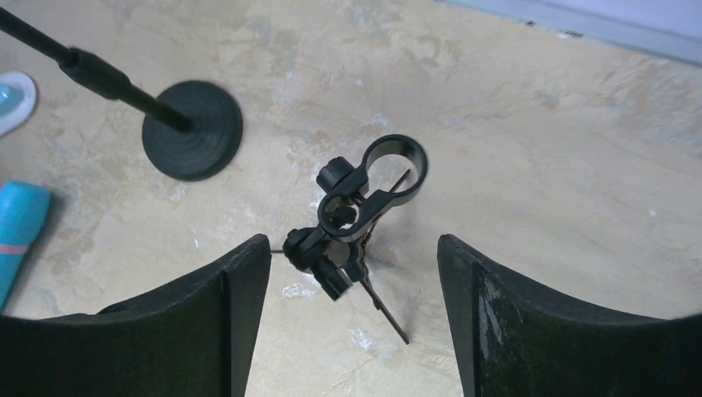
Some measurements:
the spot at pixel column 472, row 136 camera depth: 14 inches
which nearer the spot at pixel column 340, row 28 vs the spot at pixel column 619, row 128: the spot at pixel column 619, row 128
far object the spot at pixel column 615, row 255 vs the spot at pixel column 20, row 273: the spot at pixel column 20, row 273
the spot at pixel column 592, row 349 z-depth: 2 inches
